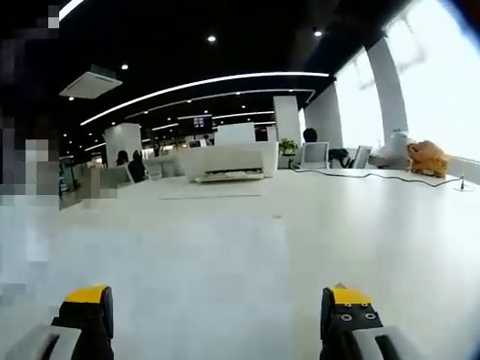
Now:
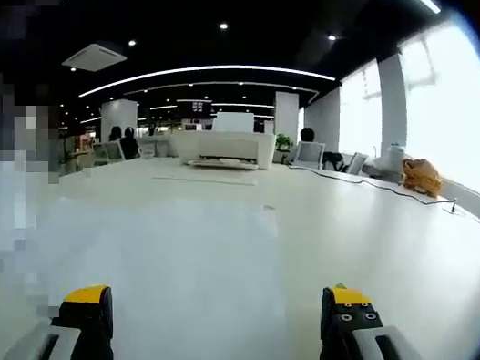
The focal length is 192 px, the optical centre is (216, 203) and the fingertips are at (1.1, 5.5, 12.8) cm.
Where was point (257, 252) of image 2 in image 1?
[265, 260]
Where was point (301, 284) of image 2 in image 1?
[307, 287]
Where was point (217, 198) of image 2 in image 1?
[225, 212]
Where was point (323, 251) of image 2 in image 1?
[331, 250]
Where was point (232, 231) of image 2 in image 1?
[241, 243]
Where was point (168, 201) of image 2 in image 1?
[175, 220]
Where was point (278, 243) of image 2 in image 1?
[284, 250]
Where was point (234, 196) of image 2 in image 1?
[241, 207]
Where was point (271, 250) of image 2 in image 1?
[278, 257]
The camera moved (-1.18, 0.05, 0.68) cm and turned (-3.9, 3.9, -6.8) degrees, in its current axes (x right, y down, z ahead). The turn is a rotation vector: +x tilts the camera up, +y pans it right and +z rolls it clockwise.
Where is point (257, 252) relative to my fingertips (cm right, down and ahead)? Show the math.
Same point in image 1: (265, 260)
Lens distortion: small
Corrected for the turn = (265, 260) rotated by (3.9, -3.9, 6.8) degrees = (244, 250)
Parallax in x = 244 - 257 = -13 px
Pixels from centre = 244 - 216 = 28 px
Depth = (focal length * move right - pixels from centre * move ahead) / parallax = (192 * (-1.18) - 28 * 0.68) / (-13) = (-226.56 - 19.04) / (-13) = -245.6 / (-13) = 18.9 cm
Right of the camera ~ 4.2 cm
Down from the camera ~ 4.9 cm
From the fingertips = (right, down, depth) - fingertips = (4.2, 4.9, 18.9) - (1.1, 5.5, 12.8) = (3.1, -0.6, 6.1) cm
Between the fingers? no
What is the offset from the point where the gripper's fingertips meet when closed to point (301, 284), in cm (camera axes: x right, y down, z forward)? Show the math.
Same point in image 1: (307, 287)
Lens distortion: large, but it mostly cancels out here
Corrected for the turn = (307, 287) rotated by (3.9, -3.9, 6.8) degrees = (280, 279)
Parallax in x = 280 - 301 = -21 px
Pixels from centre = 280 - 216 = 64 px
Depth = (focal length * move right - pixels from centre * move ahead) / parallax = (192 * (-1.18) - 64 * 0.68) / (-21) = (-226.56 - 43.52) / (-21) = -270.08 / (-21) = 12.9 cm
Right of the camera ~ 6.6 cm
Down from the camera ~ 6.3 cm
From the fingertips = (right, down, depth) - fingertips = (6.6, 6.3, 12.9) - (1.1, 5.5, 12.8) = (5.5, 0.8, 0.1) cm
Between the fingers? no
